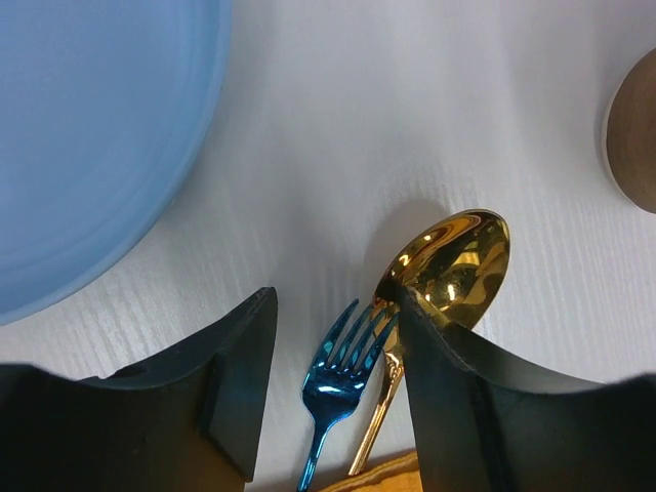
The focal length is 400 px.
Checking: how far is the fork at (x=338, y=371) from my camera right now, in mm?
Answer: 149mm
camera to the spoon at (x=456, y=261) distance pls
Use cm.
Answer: 13.3cm
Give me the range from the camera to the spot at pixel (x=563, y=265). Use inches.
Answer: 6.3in
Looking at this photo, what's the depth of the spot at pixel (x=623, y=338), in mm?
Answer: 167mm
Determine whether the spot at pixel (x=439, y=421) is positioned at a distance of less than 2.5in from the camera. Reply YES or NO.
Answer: NO
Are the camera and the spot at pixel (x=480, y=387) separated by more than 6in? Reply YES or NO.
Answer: NO
